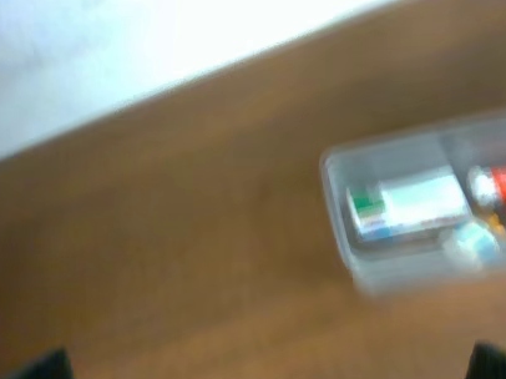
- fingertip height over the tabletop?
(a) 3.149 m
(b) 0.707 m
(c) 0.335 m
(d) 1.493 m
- c
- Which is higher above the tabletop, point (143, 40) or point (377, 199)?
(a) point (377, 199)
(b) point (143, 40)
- b
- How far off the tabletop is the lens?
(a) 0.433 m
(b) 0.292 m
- a
